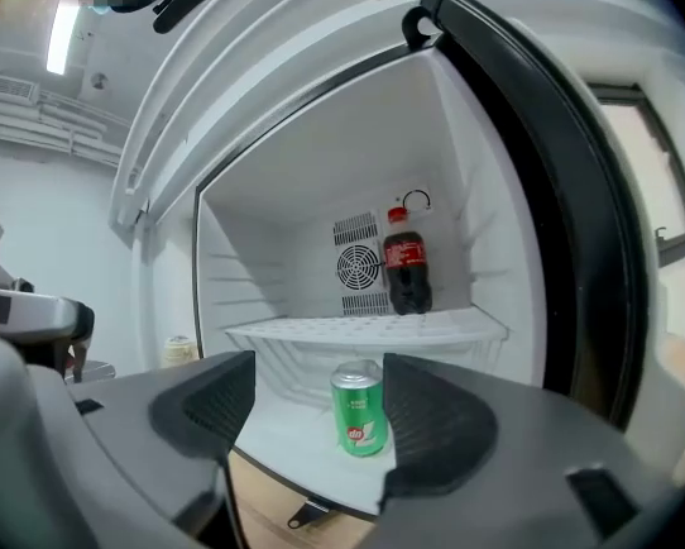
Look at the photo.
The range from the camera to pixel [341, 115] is 16.5 centimeters.
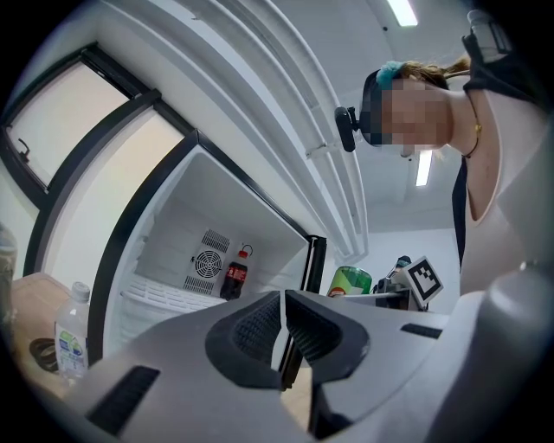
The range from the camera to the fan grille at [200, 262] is 32.6 centimeters.
